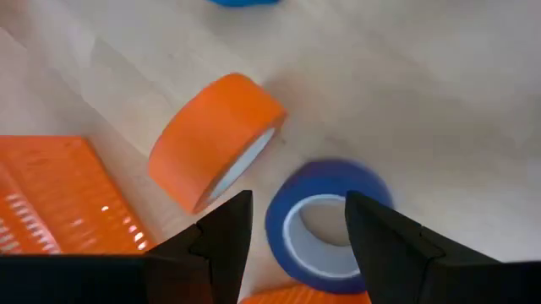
Depth comparison of the orange tape roll seen at (215, 138) and the blue tape roll seen at (325, 221): the farther is the blue tape roll.
The camera's distance to the orange basket seen at (42, 203) comes out to 0.149 m.
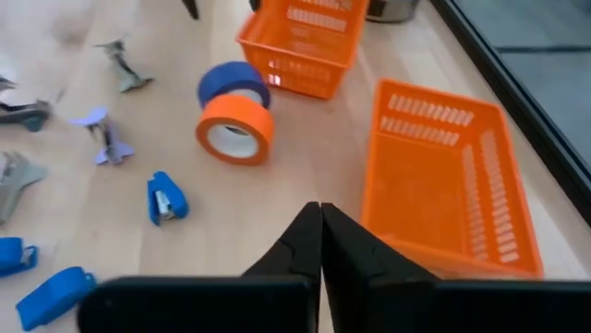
Depth comparison of the orange basket seen at (448, 178) and pixel (574, 31): the farther is pixel (574, 31).
The camera's distance to pixel (359, 159) comes out to 0.286 m.
